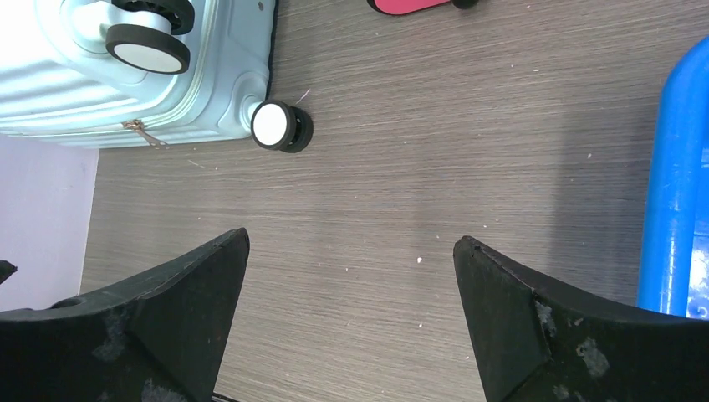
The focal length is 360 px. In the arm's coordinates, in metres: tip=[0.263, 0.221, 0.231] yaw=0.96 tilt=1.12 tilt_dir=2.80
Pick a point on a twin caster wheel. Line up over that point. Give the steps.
Twin caster wheel: at (282, 123)
Spot straight below the gripper: (463, 256)
Error right in the image ≈ -0.173 m
Error up in the image ≈ 0.141 m
Image right, in the arm's axes = (cos(yaw), sin(yaw)) = (cos(0.96), sin(0.96)) = (0.574, 0.819)
Image up, in the arm's axes = (-sin(yaw), cos(yaw)) = (-0.819, 0.574)
Move = error right × image right + error up × image up = -0.173 × (0.574, 0.819) + 0.141 × (-0.819, 0.574) = (-0.215, -0.061) m
Target = tip + move = (0.263, 0.221) + (-0.215, -0.061) = (0.048, 0.160) m
Distance to move = √((-0.215)² + (-0.061)²) = 0.223 m
Lined up already (within 0.02 m)? 0.223 ≥ 0.02, so no
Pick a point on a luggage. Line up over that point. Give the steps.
Luggage: at (129, 73)
Spot straight below the gripper: (463, 256)
Error right in the image ≈ -0.226 m
Error up in the image ≈ 0.147 m
Image right, in the arm's axes = (cos(yaw), sin(yaw)) = (cos(0.96), sin(0.96)) = (0.574, 0.819)
Image up, in the arm's axes = (-sin(yaw), cos(yaw)) = (-0.819, 0.574)
Move = error right × image right + error up × image up = -0.226 × (0.574, 0.819) + 0.147 × (-0.819, 0.574) = (-0.250, -0.101) m
Target = tip + move = (0.263, 0.221) + (-0.250, -0.101) = (0.013, 0.120) m
Distance to move = √((-0.250)² + (-0.101)²) = 0.270 m
Lined up already (within 0.02 m)? 0.270 ≥ 0.02, so no
